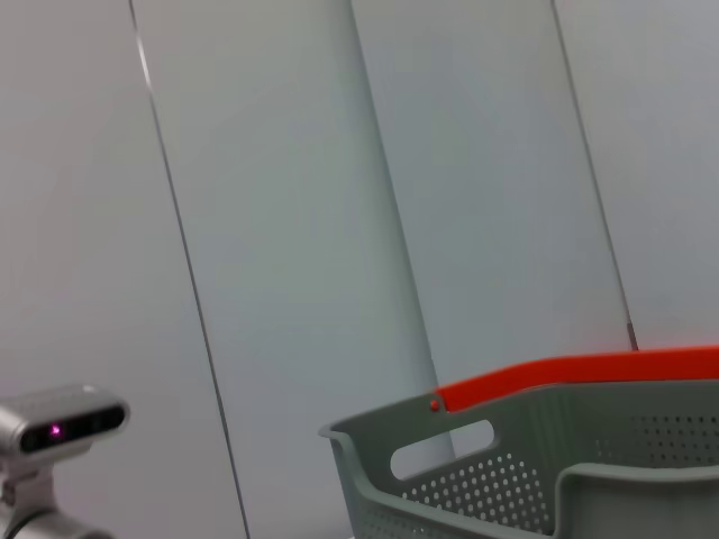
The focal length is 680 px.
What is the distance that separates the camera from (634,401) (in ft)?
1.848

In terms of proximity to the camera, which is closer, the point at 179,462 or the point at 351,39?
the point at 179,462

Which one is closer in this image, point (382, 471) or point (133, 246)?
point (382, 471)

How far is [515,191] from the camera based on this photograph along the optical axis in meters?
0.683

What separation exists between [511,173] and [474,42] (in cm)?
14.4

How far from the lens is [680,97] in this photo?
50.4 centimetres

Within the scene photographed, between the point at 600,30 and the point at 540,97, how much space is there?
0.085 metres

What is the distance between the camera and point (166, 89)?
0.866m

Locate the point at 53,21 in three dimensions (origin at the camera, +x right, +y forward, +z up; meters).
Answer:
(-0.376, 0.823, 0.300)

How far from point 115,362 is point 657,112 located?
0.633 metres

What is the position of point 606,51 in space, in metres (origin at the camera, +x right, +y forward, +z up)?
(0.194, 0.558, 0.180)

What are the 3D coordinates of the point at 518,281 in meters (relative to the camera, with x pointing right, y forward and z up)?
(0.156, 0.701, -0.010)

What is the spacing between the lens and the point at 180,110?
2.853ft

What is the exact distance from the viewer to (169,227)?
849 millimetres

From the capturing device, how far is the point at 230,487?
2.775 feet

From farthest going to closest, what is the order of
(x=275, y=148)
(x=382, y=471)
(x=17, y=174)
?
(x=275, y=148)
(x=17, y=174)
(x=382, y=471)

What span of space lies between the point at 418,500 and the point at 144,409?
39.4 cm

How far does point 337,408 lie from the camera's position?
909 millimetres

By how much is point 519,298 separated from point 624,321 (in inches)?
5.34

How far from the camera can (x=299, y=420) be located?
88.8 cm

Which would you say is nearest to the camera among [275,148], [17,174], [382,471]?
[382,471]

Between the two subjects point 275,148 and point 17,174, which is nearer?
point 17,174

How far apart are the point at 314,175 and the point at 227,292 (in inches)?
7.85
